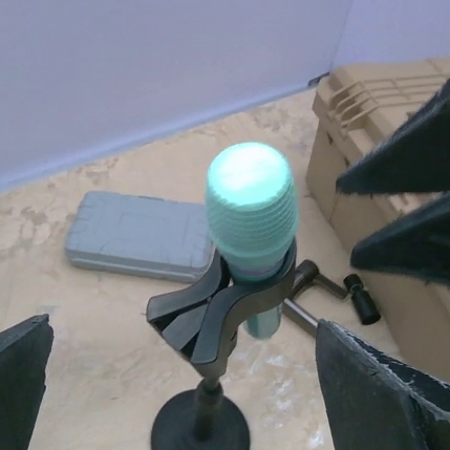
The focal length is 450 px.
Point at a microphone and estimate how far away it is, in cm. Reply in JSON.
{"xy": [249, 192], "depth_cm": 18.6}
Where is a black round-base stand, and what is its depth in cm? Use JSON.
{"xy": [199, 428], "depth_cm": 46.6}
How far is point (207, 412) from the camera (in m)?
0.44
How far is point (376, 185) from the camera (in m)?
0.26
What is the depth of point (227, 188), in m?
0.19
